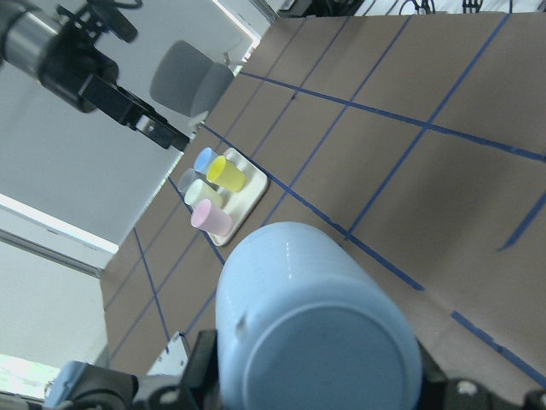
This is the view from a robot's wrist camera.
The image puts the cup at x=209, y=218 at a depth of 38.1 inches.
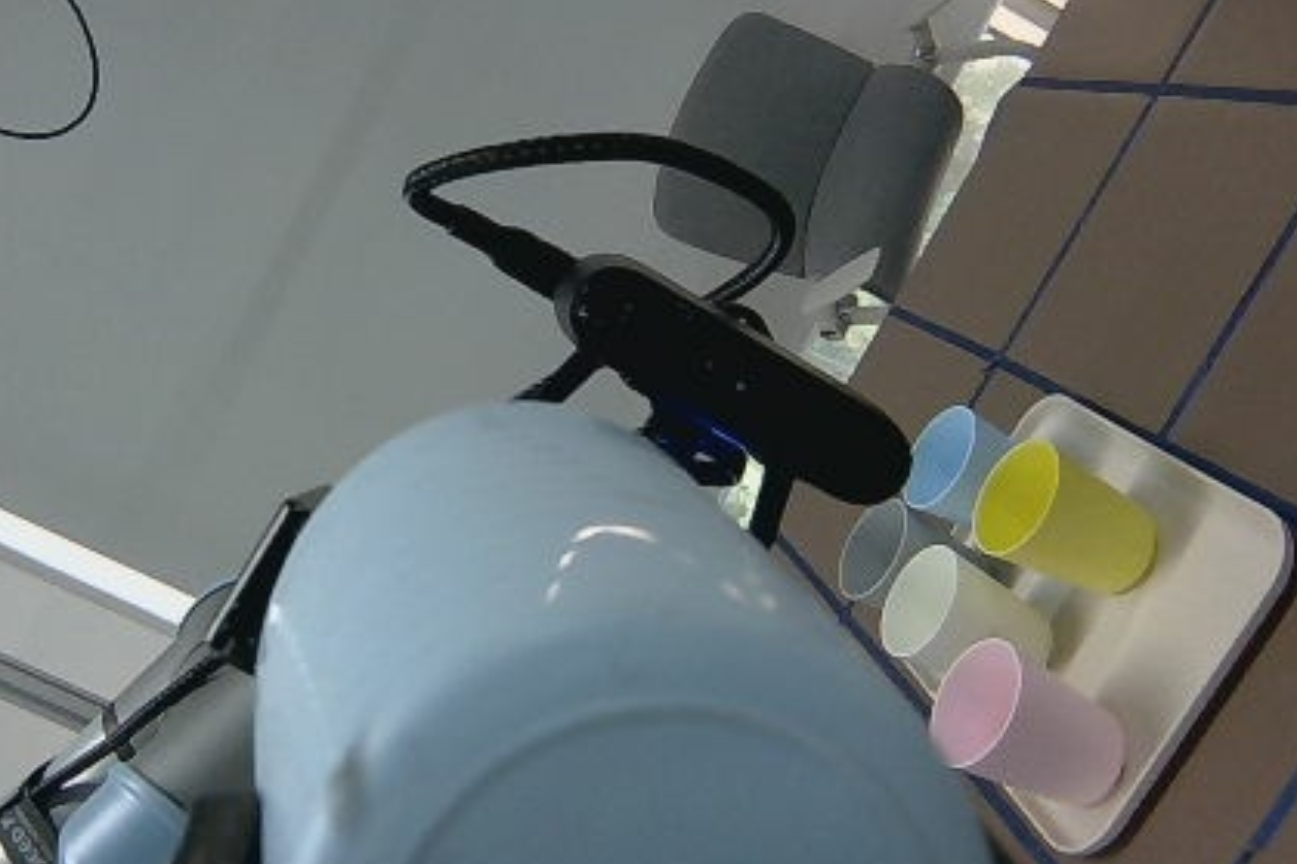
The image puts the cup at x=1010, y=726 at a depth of 30.4 inches.
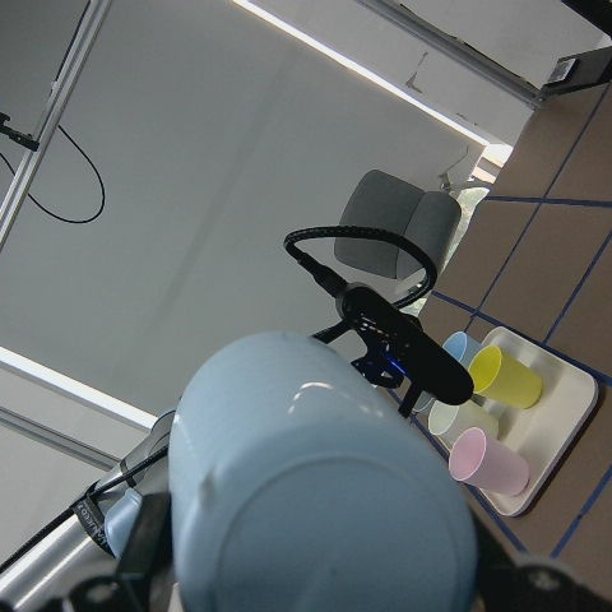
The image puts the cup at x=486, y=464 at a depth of 30.4 inches.
